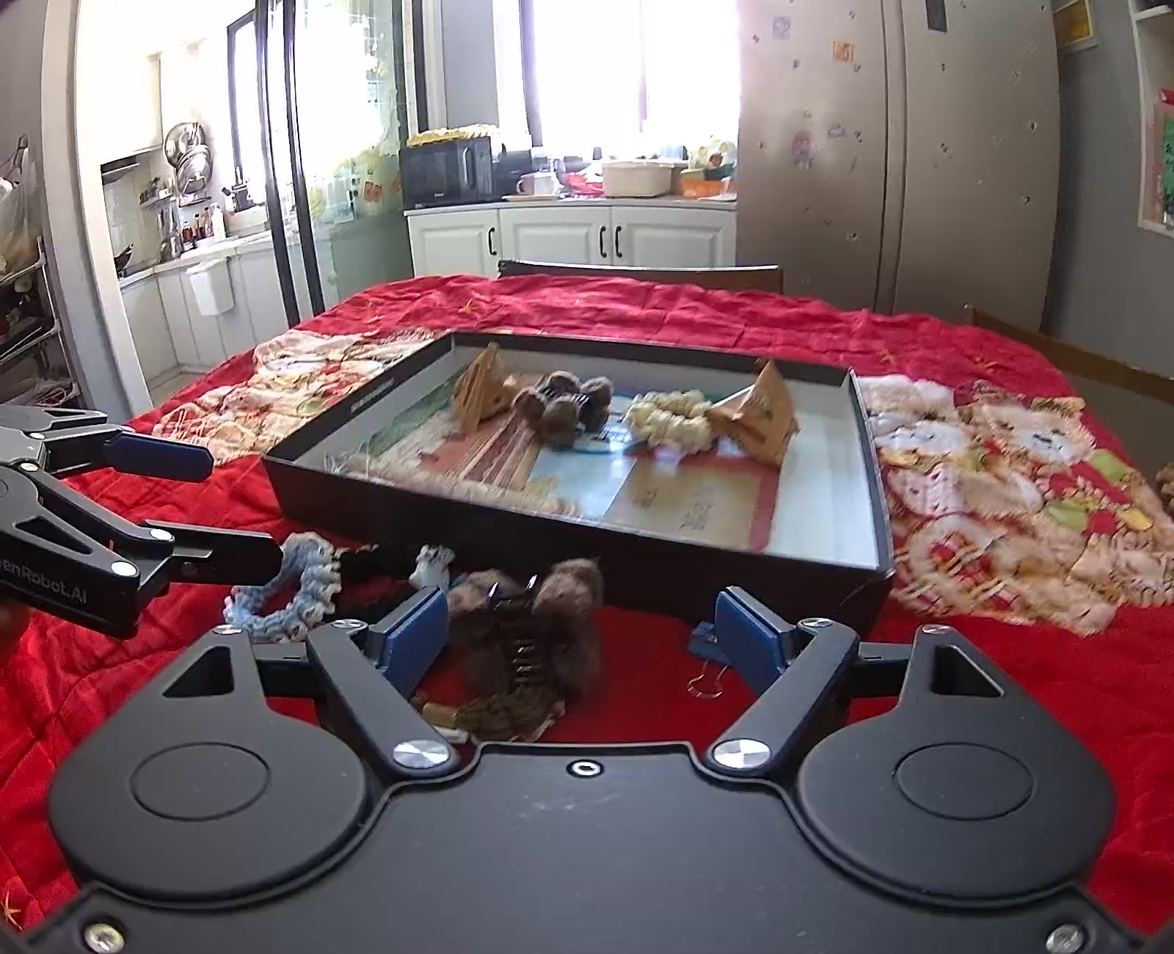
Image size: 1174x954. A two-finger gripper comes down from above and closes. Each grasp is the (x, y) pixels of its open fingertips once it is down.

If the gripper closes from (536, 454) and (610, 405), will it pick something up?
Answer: Yes

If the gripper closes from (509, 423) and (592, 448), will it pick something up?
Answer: Yes

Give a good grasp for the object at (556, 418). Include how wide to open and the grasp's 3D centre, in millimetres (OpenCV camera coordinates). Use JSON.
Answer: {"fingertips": [[500, 428], [628, 424]], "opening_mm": 81, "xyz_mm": [-12, -22, 345]}

